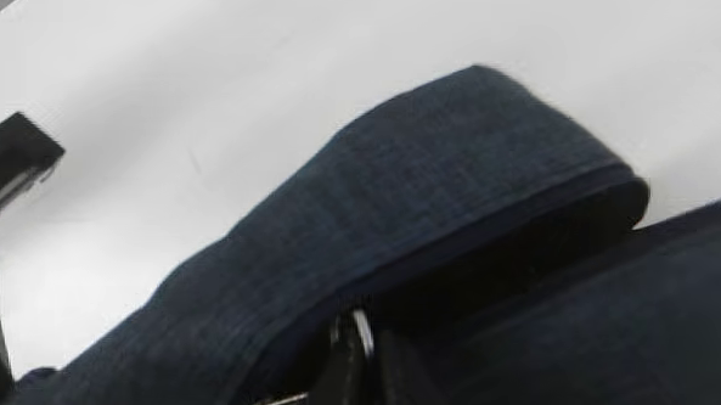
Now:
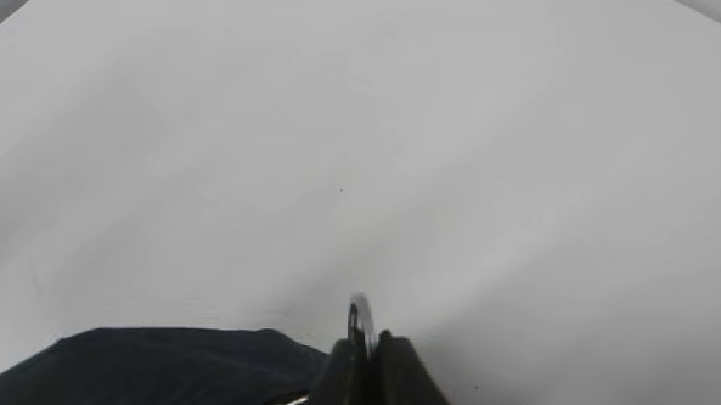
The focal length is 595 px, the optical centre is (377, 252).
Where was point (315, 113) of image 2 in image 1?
[474, 18]
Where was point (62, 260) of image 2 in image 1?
[215, 148]
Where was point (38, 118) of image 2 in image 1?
[180, 14]
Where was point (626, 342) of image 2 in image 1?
out of view
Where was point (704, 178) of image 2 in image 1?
out of view
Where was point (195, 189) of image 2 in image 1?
[348, 86]
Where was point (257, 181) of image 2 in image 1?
[413, 82]
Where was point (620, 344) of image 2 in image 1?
out of view
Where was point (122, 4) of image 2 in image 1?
out of view
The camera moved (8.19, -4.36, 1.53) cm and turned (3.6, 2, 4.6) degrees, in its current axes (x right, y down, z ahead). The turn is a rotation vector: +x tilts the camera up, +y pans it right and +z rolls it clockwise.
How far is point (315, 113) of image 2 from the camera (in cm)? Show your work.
Match in image 1: (474, 18)
Lens distortion: small
With the camera's turn undone = (474, 18) rotated by (-3.6, -2, -4.6) degrees = (434, 55)
Shift in x = 434 - 315 = 119 px
Pixels from centre = 434 - 377 = 57 px
Depth = (focal length * move right - pixels from centre * move ahead) / shift = (595 * 8.19 - 57 * 1.53) / 119 = (4873.05 - 87.21) / 119 = 4785.84 / 119 = 40.2 cm
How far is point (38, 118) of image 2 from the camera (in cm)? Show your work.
Match in image 1: (180, 14)
Lens distortion: small
With the camera's turn undone = (180, 14) rotated by (-3.6, -2, -4.6) degrees = (144, 71)
Shift in x = 144 - 38 = 106 px
Pixels from centre = 144 - 377 = -233 px
Depth = (focal length * move right - pixels from centre * move ahead) / shift = (595 * 8.19 - (-233) * 1.53) / 106 = (4873.05 - (-356.49)) / 106 = 5229.54 / 106 = 49.3 cm
